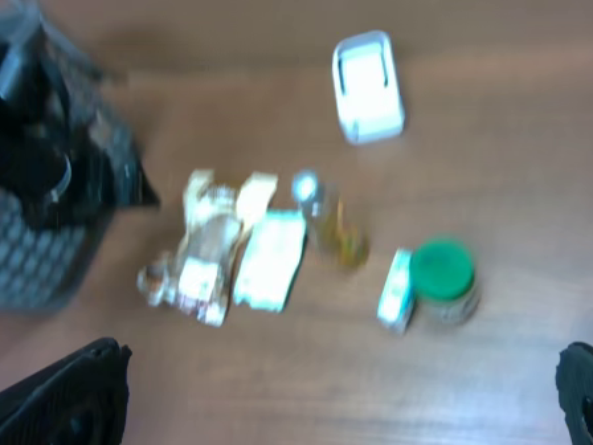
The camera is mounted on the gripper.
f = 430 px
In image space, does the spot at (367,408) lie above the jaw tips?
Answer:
No.
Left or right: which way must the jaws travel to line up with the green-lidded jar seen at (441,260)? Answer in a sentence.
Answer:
Compared with the jaws, the green-lidded jar seen at (441,260) is off to the right.
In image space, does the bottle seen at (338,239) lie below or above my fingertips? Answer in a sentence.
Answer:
The bottle seen at (338,239) appears above the fingertips in the photo.
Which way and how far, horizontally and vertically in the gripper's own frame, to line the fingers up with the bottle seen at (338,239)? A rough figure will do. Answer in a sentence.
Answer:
To line the gripper up with the bottle seen at (338,239) in its own frame, it should move 2 centimeters to the left and 17 centimeters down.
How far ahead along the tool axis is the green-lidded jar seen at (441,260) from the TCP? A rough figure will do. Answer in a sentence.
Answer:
Counting only the direction the gripper points, the green-lidded jar seen at (441,260) is ahead of the jaw tips by 31 centimeters.
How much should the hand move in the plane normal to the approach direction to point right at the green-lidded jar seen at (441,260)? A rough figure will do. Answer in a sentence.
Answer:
The sideways and vertical offset from the gripper's axis to the green-lidded jar seen at (441,260) is 9 centimeters to the right and 16 centimeters down.
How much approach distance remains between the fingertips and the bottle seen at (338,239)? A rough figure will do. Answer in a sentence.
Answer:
The gripper's remaining advance to be level with the bottle seen at (338,239) is 36 centimeters.
